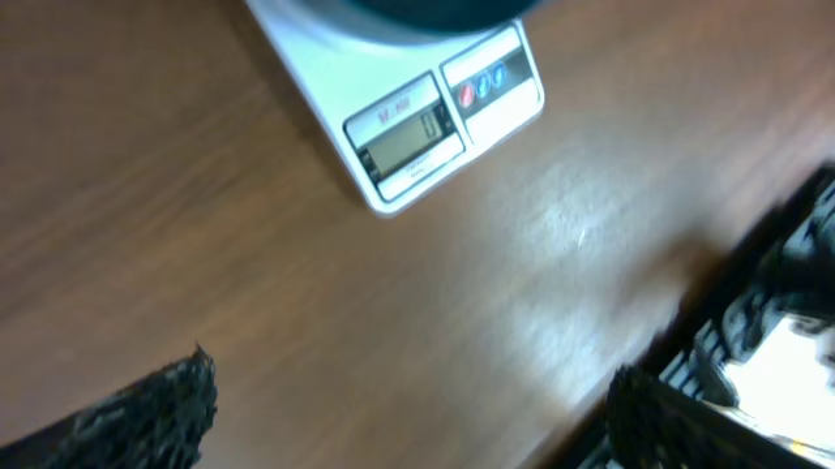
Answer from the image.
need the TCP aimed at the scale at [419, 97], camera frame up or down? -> Up, as the camera sees it.
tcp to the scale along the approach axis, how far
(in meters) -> 0.199 m more.
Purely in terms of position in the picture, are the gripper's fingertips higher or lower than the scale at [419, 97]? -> In the picture, the gripper's fingertips appear lower than the scale at [419, 97].
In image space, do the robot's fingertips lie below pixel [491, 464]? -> No.
